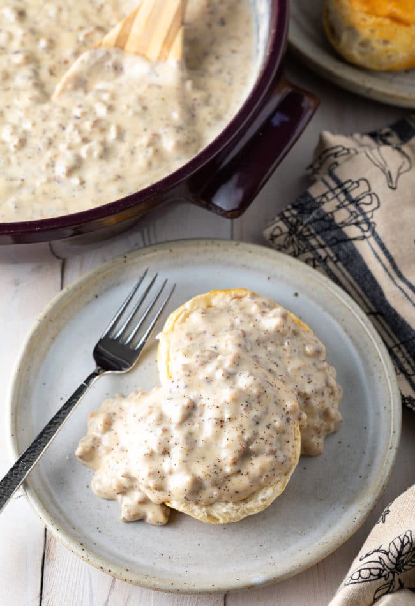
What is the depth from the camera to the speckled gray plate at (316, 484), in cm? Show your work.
Opposite edges: (9, 416), (401, 416)
Physical span parallel to the image plane ≈ 22.1 cm
Span in the image = 401 − 9 = 392 px
Focal length ≈ 1230 px
Distance = focal length × physical span / span in the image = 1230 × 22.1 / 392 = 69.3 cm
